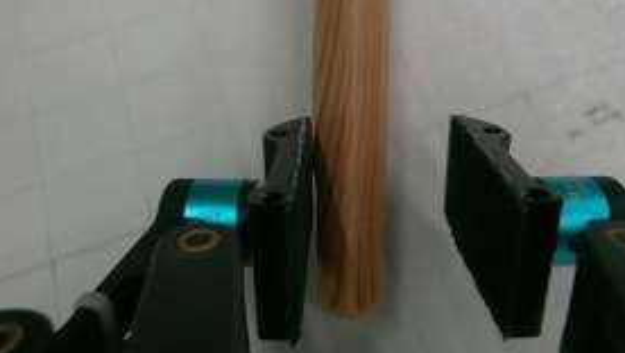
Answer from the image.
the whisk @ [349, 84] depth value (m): 0.095
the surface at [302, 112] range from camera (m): 0.122
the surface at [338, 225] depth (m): 0.096
